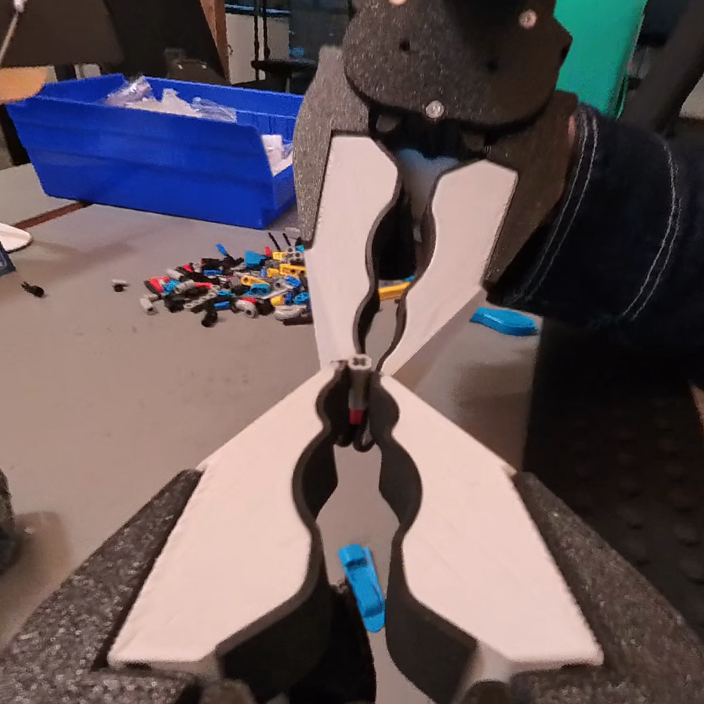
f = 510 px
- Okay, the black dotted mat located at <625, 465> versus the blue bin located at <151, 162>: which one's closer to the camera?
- The black dotted mat.
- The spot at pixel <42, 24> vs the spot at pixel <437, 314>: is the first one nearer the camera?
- No.
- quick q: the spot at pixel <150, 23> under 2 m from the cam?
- Yes.
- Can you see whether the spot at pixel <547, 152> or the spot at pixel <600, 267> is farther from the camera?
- The spot at pixel <600, 267>.
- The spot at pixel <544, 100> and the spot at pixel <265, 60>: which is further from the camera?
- The spot at pixel <265, 60>.
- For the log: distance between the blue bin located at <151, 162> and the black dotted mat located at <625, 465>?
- 0.525 m.
